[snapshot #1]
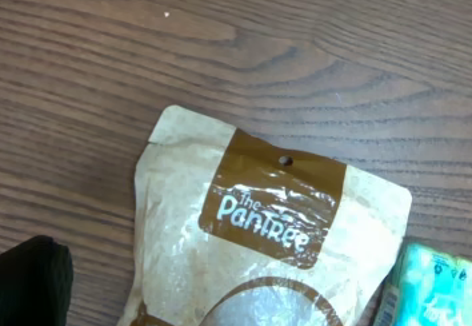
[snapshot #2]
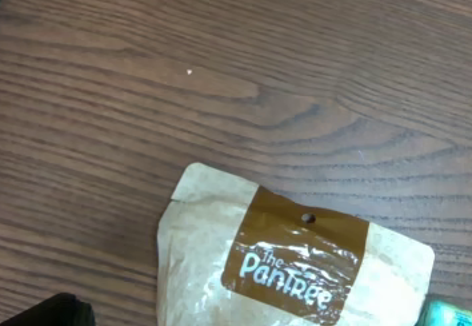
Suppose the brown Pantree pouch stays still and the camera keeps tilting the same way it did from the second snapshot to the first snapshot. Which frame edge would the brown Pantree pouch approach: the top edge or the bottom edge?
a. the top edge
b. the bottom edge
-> a
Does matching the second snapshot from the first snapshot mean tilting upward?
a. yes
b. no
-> a
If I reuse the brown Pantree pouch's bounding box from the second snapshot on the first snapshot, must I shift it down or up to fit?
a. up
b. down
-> a
